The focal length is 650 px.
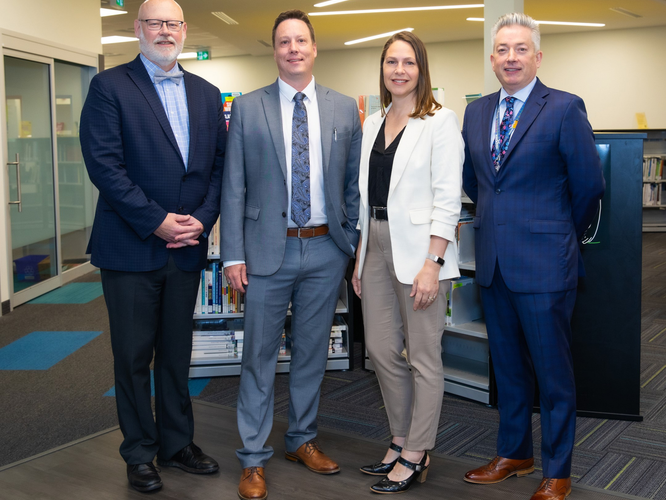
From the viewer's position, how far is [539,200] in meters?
2.23

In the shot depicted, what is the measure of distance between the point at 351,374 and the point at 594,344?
56.9 inches

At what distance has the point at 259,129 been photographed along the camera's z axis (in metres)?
2.36

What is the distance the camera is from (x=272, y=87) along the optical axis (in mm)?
2442

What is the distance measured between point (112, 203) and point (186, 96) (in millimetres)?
500

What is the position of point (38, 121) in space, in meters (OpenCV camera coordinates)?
(-2.89, -1.26, 6.41)

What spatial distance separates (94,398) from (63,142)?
4320mm

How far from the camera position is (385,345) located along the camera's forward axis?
245 cm

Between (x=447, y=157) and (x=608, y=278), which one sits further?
(x=608, y=278)

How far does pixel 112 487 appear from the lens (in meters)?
2.50

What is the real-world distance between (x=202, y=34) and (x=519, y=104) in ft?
37.3

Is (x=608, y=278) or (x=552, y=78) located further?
(x=552, y=78)

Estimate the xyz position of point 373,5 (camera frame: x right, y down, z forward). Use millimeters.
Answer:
(599, -3631, 9620)

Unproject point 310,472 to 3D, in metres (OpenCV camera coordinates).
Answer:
(-0.09, 0.88, 2.59)

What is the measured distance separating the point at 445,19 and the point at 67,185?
6.98 meters

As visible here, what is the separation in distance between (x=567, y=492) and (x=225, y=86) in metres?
15.4

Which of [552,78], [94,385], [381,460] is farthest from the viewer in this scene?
[552,78]

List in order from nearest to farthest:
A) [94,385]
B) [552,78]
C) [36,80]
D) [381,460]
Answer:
[381,460], [94,385], [36,80], [552,78]

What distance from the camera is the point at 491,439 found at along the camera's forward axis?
117 inches

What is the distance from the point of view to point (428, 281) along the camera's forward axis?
2260mm

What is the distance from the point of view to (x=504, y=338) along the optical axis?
2439 mm

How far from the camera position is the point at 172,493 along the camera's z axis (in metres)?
2.45
